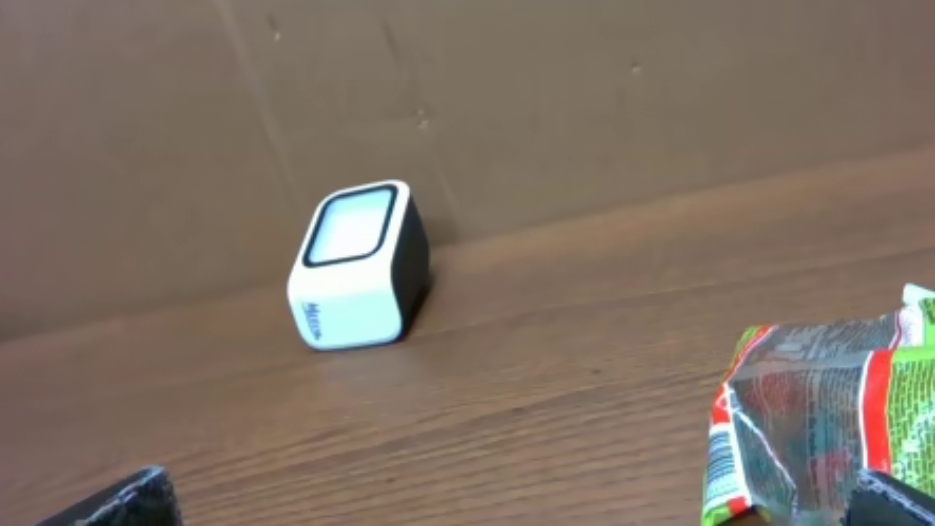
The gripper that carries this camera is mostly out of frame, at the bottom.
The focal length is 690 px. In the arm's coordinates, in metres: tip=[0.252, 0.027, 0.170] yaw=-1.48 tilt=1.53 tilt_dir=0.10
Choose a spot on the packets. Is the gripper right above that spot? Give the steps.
Packets: pixel (914, 404)
Going straight down, the gripper lands: below the image
Gap right in the image ≈ 0.118 m
Gap up in the image ≈ 0.128 m
Image right, in the arm's axes = (cos(yaw), sin(yaw)) = (cos(-1.48), sin(-1.48)) = (0.091, -0.996)
Image up, in the arm's axes = (-sin(yaw), cos(yaw)) = (0.996, 0.091)
Move = gap right × image right + gap up × image up = 0.118 × (0.091, -0.996) + 0.128 × (0.996, 0.091) = (0.138, -0.106) m
Goal = tip + move = (0.252, 0.027) + (0.138, -0.106) = (0.390, -0.079) m
Length of the move = √(0.138² + (-0.106)²) = 0.174 m
Lined up (within 0.02 m)? 0.174 ≥ 0.02, so no
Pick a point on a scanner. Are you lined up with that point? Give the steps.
Scanner: pixel (357, 267)
Going straight down, the gripper lands: below the image
Gap right in the image ≈ -0.156 m
Gap up in the image ≈ 0.385 m
Image right, in the arm's axes = (cos(yaw), sin(yaw)) = (cos(-1.48), sin(-1.48)) = (0.091, -0.996)
Image up, in the arm's axes = (-sin(yaw), cos(yaw)) = (0.996, 0.091)
Move = gap right × image right + gap up × image up = -0.156 × (0.091, -0.996) + 0.385 × (0.996, 0.091) = (0.369, 0.190) m
Goal = tip + move = (0.252, 0.027) + (0.369, 0.190) = (0.621, 0.217) m
Length of the move = √(0.369² + 0.190²) = 0.415 m
Lined up (within 0.02 m)? 0.415 ≥ 0.02, so no
